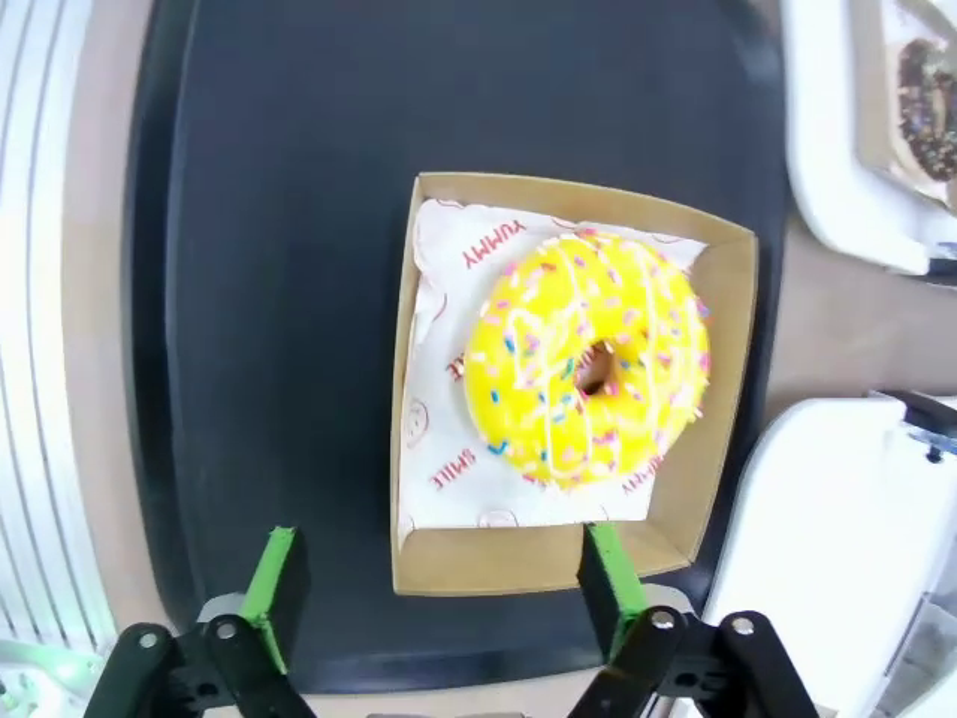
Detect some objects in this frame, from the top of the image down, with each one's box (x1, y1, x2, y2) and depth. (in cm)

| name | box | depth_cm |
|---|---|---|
| black tray | [126, 0, 787, 693] | 17.0 |
| cardboard box | [851, 0, 957, 211] | 19.2 |
| cardboard box | [390, 174, 758, 595] | 20.1 |
| yellow frosted donut | [465, 230, 710, 488] | 16.7 |

